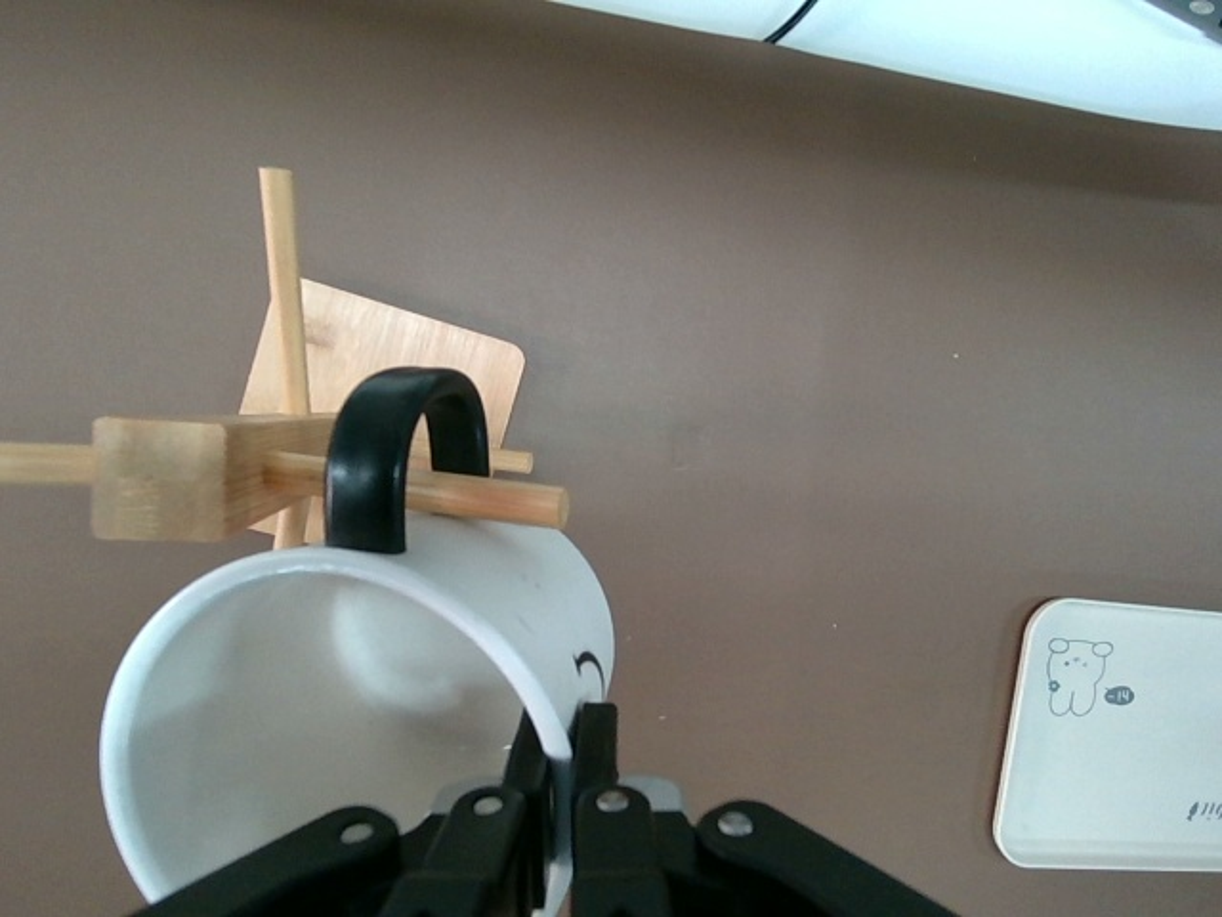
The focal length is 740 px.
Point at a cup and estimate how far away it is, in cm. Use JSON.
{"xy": [358, 669], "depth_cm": 20.7}
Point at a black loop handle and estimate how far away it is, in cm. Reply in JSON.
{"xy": [379, 415], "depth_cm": 14.3}
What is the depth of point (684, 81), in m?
0.500
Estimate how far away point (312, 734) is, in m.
0.188
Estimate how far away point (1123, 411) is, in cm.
58.0
